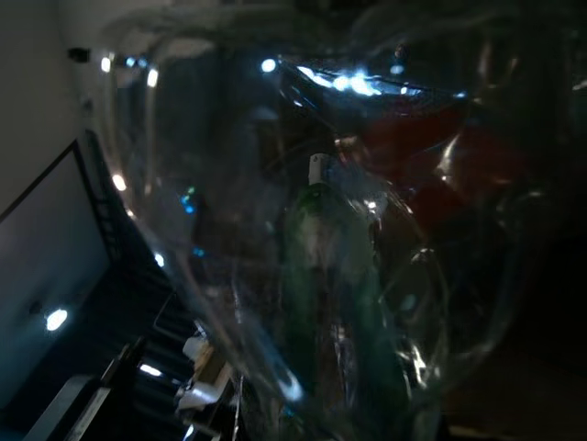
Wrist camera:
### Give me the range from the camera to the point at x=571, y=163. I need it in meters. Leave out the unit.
0.126

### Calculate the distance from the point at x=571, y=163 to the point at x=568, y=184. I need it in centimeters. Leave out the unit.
0.8

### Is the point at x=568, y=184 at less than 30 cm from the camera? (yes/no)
Yes

